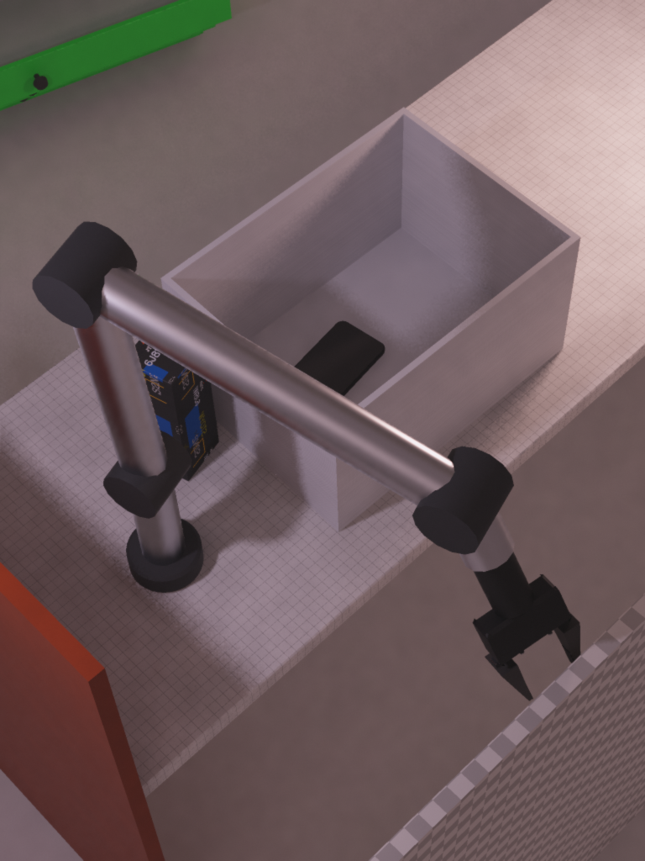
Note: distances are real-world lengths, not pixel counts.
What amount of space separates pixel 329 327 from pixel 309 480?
0.922ft

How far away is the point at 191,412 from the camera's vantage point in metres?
1.930

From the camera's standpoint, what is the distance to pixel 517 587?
1.564 m

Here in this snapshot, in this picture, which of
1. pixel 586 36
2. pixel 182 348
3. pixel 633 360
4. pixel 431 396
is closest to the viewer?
pixel 182 348

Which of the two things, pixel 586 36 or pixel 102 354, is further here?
pixel 586 36

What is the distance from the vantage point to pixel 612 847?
239.9 cm

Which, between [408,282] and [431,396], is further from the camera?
[408,282]

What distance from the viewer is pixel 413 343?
2122 millimetres

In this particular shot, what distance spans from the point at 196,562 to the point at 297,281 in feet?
1.395

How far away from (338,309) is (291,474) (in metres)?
0.288

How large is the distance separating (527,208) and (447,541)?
602mm

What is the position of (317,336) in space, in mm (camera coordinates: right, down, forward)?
(-6, -123, 2132)

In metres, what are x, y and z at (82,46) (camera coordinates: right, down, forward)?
(-0.443, -0.708, 3.006)

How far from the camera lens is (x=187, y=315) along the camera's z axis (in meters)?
1.503

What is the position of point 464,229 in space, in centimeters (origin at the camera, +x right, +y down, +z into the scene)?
(18.4, -26.1, 210.7)

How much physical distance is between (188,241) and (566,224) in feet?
3.374

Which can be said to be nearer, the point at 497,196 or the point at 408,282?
the point at 497,196

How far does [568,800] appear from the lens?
195.7 cm

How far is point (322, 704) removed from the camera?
2.538m

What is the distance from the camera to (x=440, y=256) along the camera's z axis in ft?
7.214

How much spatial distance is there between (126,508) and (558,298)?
1.972 feet

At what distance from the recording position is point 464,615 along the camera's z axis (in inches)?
103.09

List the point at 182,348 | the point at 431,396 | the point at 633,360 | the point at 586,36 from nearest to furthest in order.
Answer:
1. the point at 182,348
2. the point at 431,396
3. the point at 633,360
4. the point at 586,36
